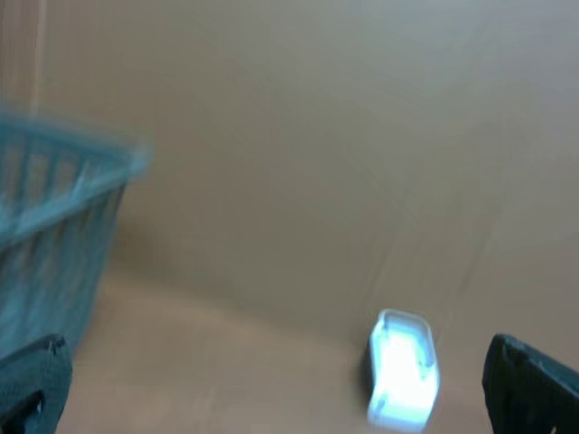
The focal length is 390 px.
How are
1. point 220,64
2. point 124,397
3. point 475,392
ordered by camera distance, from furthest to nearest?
point 220,64, point 124,397, point 475,392

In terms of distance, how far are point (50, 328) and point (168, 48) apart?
1.437 feet

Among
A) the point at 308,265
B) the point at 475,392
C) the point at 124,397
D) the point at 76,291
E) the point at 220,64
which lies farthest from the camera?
the point at 308,265

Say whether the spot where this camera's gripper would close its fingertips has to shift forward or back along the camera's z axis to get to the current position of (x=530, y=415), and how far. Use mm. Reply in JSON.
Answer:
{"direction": "back", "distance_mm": 21}

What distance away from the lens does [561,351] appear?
2.316 ft

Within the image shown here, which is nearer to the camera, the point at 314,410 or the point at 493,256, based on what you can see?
the point at 314,410

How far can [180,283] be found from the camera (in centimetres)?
68.9

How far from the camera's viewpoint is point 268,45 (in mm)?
583

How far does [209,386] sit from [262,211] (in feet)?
0.953

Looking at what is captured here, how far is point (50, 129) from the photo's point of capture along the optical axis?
411 mm

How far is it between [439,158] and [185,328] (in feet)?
1.541

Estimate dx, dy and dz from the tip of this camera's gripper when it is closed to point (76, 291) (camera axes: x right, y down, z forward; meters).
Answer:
(-0.221, 0.045, 0.310)

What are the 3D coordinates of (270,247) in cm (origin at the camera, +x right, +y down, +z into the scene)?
(-3.4, 5.4, 69.0)

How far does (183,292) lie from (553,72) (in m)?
0.655

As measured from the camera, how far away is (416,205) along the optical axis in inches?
25.26

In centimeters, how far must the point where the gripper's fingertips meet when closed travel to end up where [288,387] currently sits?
48.7

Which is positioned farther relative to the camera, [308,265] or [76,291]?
[308,265]

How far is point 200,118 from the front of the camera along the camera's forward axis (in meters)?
0.630

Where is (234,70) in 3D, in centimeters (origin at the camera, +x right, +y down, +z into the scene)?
(-8.5, -22.6, 60.1)

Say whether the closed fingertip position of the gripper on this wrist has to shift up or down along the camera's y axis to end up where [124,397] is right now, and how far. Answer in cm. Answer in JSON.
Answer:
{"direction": "down", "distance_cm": 17.8}

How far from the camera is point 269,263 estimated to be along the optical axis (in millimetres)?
699

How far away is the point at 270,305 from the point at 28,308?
44.0 cm

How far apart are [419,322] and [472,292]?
5.04 inches

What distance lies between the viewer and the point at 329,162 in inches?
24.86

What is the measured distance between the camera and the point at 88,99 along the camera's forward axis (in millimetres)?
638

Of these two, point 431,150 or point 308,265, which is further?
point 308,265

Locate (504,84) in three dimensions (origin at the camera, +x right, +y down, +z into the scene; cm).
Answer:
(30.9, -19.0, 57.3)
